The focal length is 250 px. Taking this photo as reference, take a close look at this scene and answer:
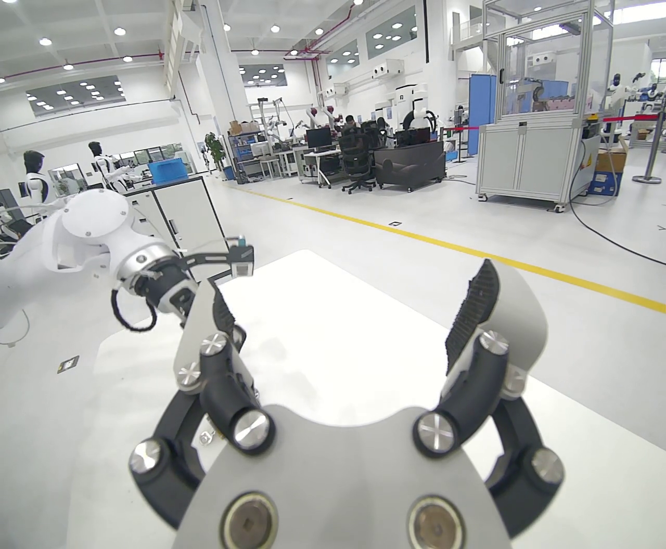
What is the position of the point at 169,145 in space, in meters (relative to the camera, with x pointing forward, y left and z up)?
(6.226, 4.262, 3.042)

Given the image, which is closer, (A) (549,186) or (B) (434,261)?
(B) (434,261)

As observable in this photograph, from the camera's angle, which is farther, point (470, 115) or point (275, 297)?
point (470, 115)

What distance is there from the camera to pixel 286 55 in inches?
252.99

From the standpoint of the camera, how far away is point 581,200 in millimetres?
2399

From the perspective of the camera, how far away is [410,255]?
2.101 meters

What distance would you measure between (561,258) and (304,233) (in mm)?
2411

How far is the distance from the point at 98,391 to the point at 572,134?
3153 mm

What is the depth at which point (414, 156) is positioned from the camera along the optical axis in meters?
3.632

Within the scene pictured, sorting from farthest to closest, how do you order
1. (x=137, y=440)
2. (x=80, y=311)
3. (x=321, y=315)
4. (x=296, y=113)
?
1. (x=296, y=113)
2. (x=80, y=311)
3. (x=321, y=315)
4. (x=137, y=440)

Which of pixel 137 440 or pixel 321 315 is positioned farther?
pixel 321 315

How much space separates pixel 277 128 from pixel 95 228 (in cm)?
710.0

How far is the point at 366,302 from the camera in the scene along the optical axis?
54.5 centimetres

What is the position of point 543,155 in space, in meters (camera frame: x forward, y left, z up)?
(2.189, -1.906, 0.984)

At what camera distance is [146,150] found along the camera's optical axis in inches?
235.08

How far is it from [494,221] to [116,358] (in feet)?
9.223

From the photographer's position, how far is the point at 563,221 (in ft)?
6.915

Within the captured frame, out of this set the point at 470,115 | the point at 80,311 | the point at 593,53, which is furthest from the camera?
the point at 470,115

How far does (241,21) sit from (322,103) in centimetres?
271.4

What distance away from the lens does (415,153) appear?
3.610 m

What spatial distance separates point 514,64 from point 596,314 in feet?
8.340

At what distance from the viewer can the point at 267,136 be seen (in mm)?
6123

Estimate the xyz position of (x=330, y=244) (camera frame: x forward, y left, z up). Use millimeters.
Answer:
(2638, 36, 193)
